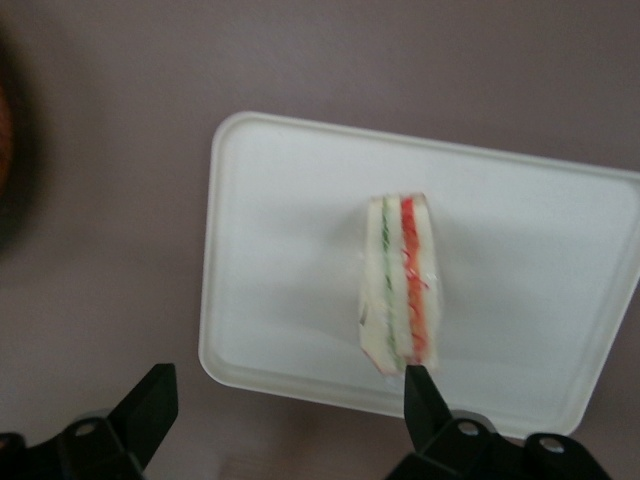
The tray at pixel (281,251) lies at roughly 359mm from the camera.
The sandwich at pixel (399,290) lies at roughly 285mm from the camera.
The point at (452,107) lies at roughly 314mm from the camera.
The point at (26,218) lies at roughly 373mm from the camera.
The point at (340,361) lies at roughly 385mm from the camera.
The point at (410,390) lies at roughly 136mm from the camera.
